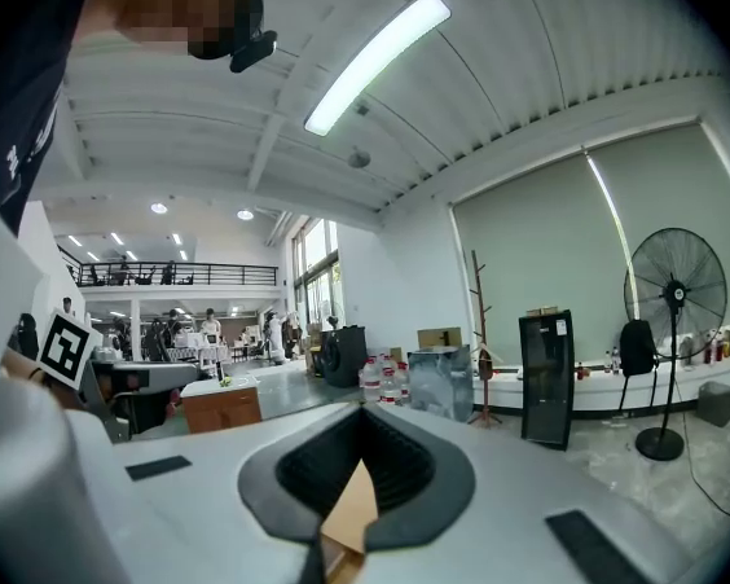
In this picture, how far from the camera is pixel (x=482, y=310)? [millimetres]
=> 1668 mm from the camera.
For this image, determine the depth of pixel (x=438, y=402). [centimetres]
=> 174.3 cm or so.
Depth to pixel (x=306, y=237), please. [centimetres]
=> It's 631.7 cm away.
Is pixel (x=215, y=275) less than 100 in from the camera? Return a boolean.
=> false
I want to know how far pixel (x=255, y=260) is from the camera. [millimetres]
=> That's 6711 mm.
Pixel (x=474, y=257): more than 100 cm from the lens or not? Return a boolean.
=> true
